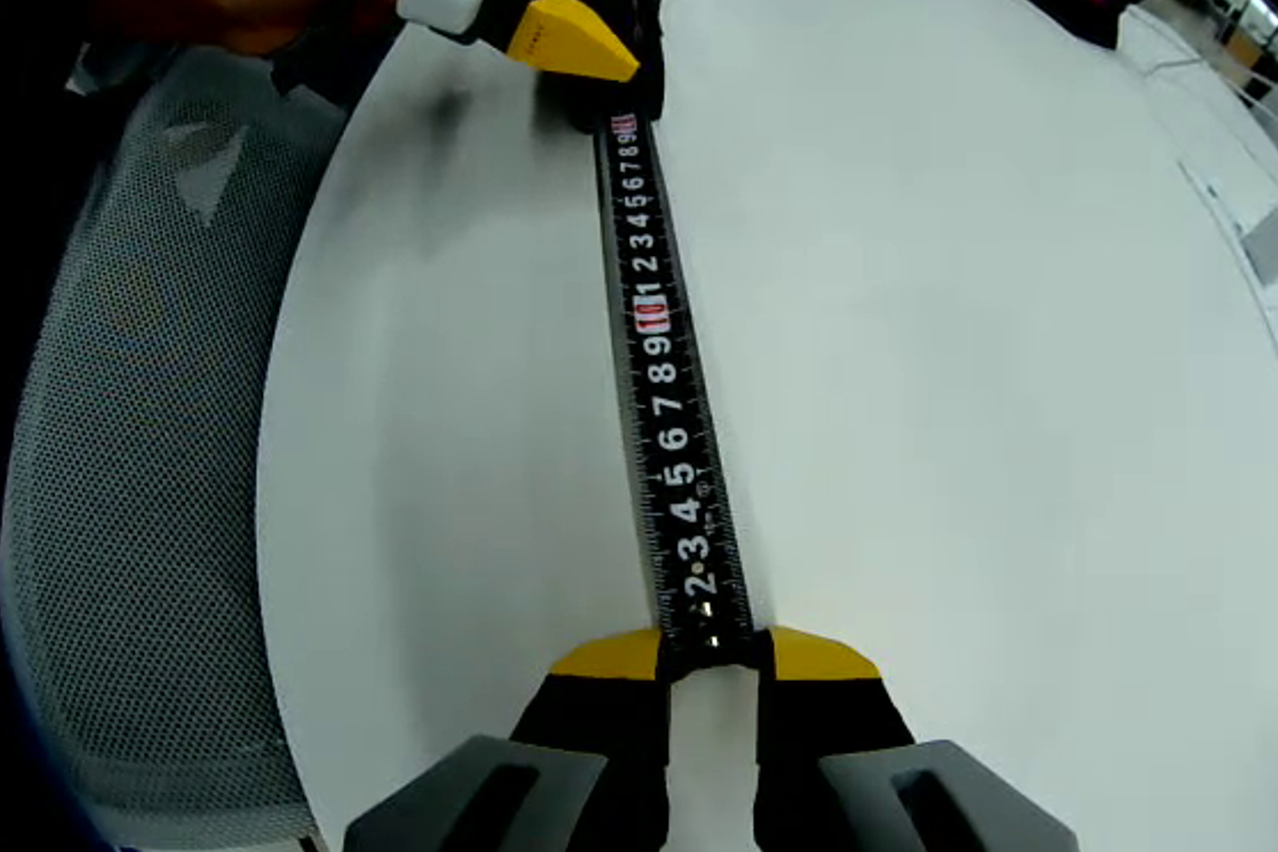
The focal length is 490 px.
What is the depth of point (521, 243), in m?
0.173
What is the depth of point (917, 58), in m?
0.206
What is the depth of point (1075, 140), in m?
0.188
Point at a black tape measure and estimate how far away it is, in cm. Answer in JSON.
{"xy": [681, 502], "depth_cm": 11.9}
